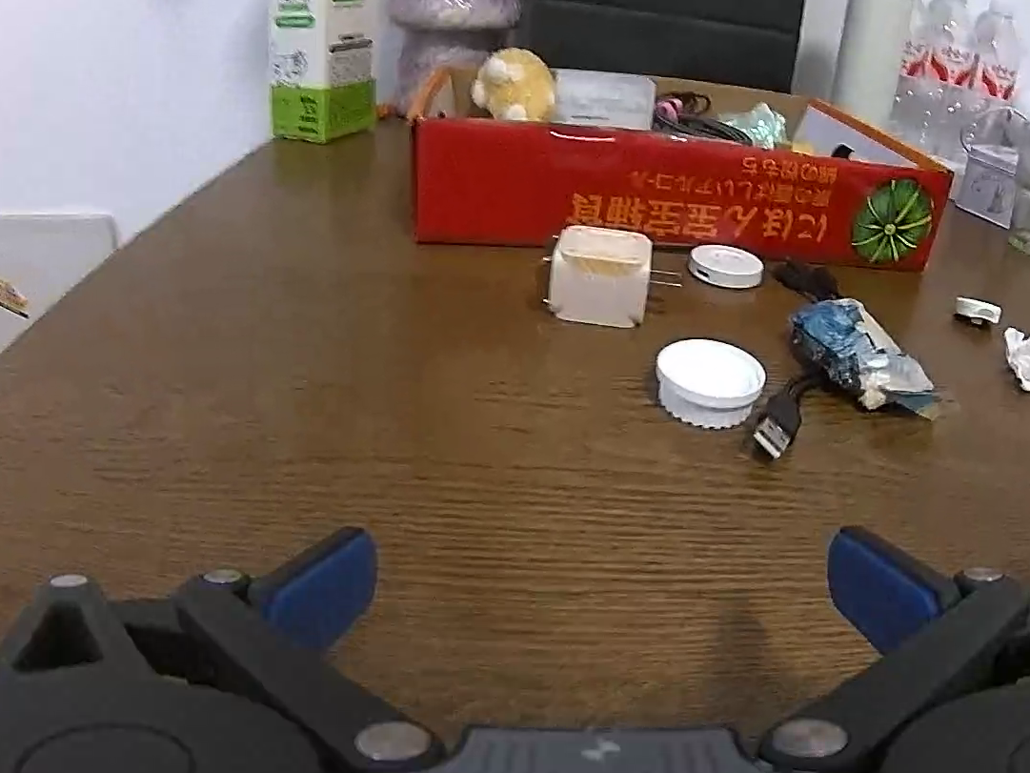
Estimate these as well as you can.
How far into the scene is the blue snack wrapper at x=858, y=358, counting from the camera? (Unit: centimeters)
Its depth is about 28.5 centimeters.
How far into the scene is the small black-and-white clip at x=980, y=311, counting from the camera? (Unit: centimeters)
Its depth is about 36.3 centimeters.
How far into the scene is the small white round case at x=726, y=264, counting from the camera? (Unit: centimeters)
Its depth is about 37.9 centimeters.
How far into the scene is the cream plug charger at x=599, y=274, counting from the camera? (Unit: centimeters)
Its depth is about 30.8 centimeters.
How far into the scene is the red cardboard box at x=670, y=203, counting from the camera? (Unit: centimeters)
Its depth is about 38.5 centimeters.
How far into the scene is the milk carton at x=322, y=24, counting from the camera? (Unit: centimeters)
Its depth is about 50.4 centimeters.
